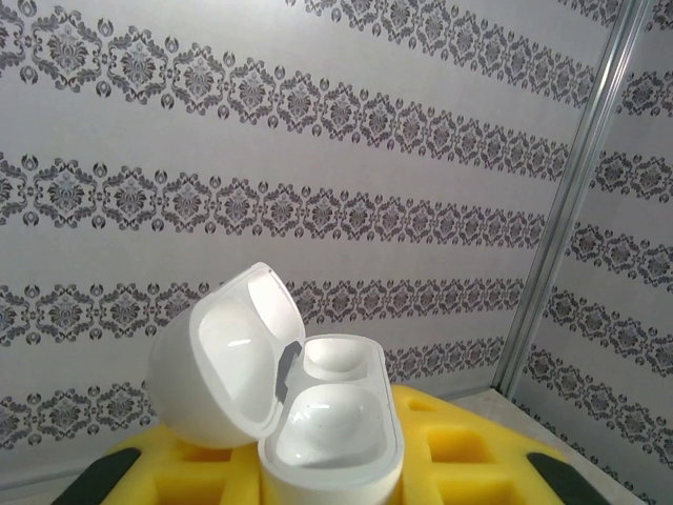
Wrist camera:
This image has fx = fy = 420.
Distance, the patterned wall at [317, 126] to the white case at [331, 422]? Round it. 49 cm
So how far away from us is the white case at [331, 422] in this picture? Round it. 7 cm
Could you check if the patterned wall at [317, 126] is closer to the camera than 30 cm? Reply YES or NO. NO
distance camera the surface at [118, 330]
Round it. 49 cm
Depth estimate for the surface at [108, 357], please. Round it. 49 cm
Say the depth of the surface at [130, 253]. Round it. 47 cm
